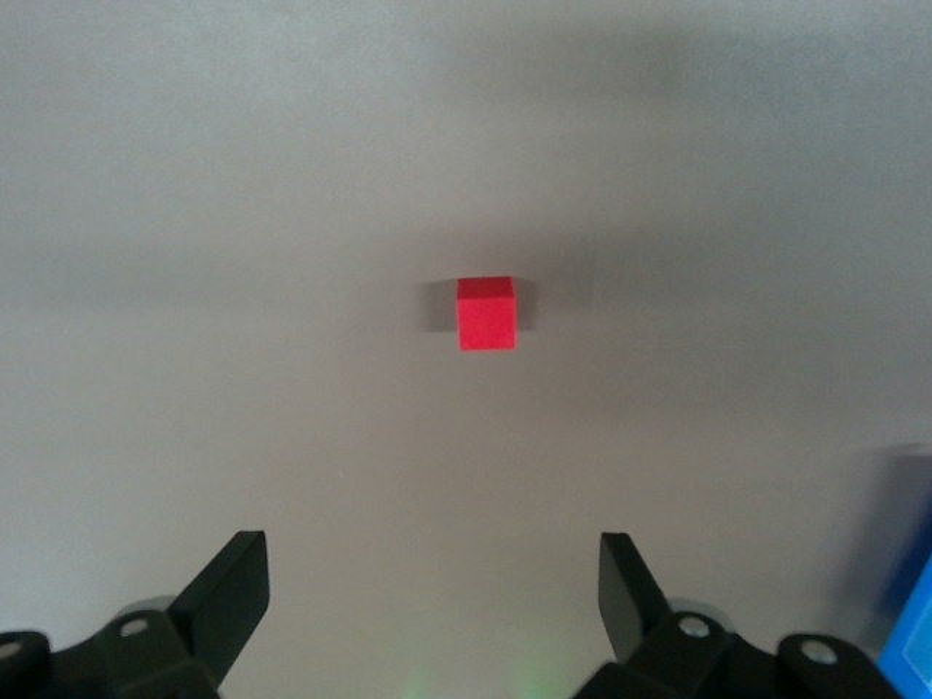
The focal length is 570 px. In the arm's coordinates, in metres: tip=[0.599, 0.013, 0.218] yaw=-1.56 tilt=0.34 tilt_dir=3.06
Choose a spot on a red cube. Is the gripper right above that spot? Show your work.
Red cube: at (487, 309)
Going straight down, the gripper lands at: (462, 324)
Offset right in the picture ≈ 0.015 m
Offset up in the picture ≈ 0.010 m
Picture right, in the arm's axes = (cos(yaw), sin(yaw)) = (cos(-1.56), sin(-1.56)) = (0.011, -1.000)
Picture up, in the arm's axes = (-sin(yaw), cos(yaw)) = (1.000, 0.011)
Move = offset right × picture right + offset up × picture up = 0.015 × (0.011, -1.000) + 0.010 × (1.000, 0.011) = (0.010, -0.015) m
Goal = tip + move = (0.599, 0.013) + (0.010, -0.015) = (0.609, -0.002) m
Length of the move = √(0.010² + (-0.015)²) = 0.018 m
Lined up (within 0.02 m)? 0.018 < 0.02, so yes
